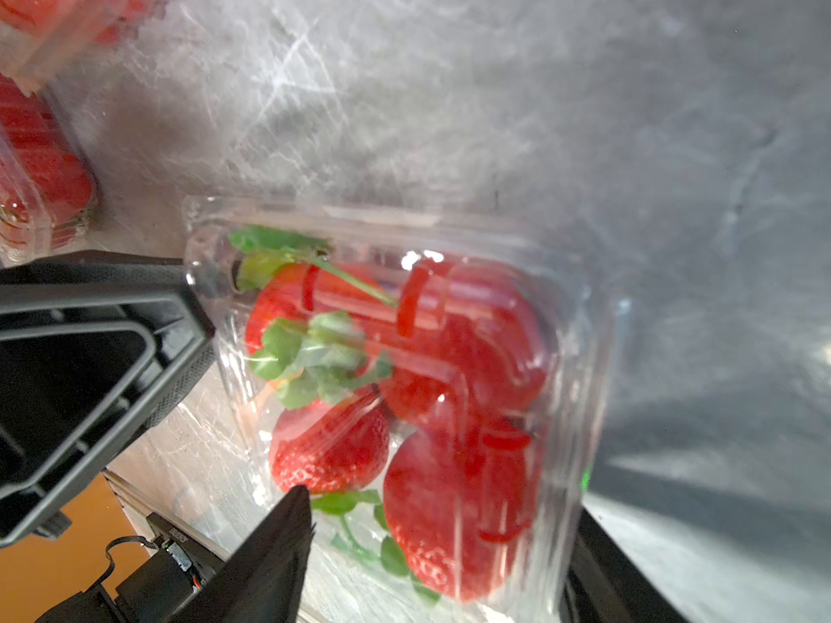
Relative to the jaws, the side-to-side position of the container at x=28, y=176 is 195 millimetres left.
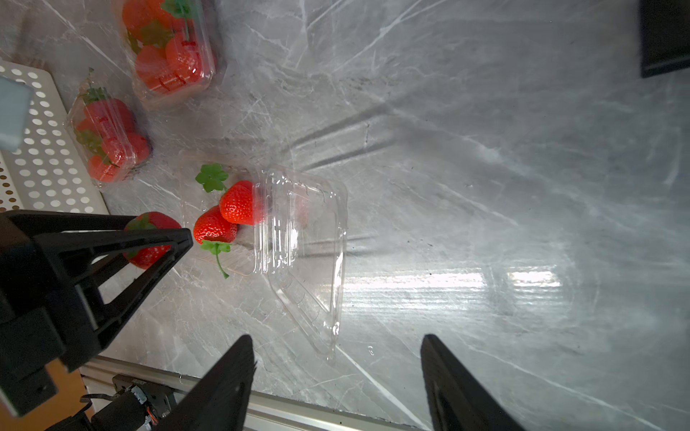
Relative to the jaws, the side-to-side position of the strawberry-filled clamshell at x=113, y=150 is 253 millimetres left.
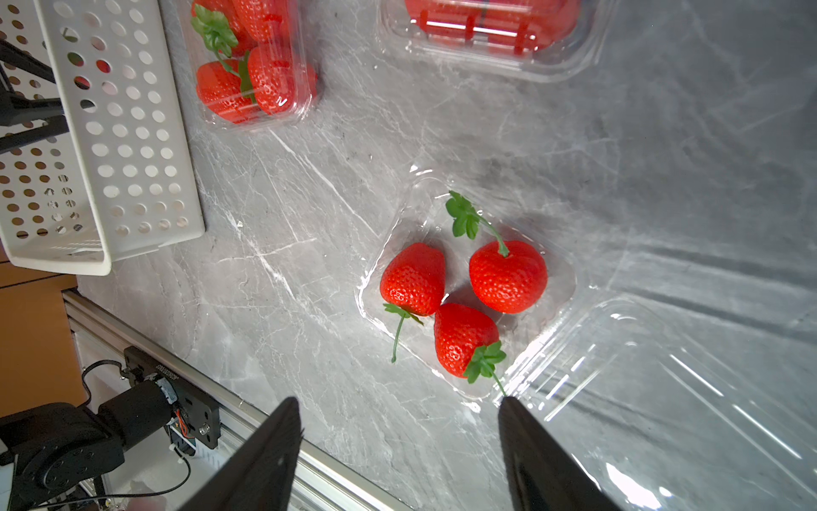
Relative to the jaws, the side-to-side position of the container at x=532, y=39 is 53 millimetres right.
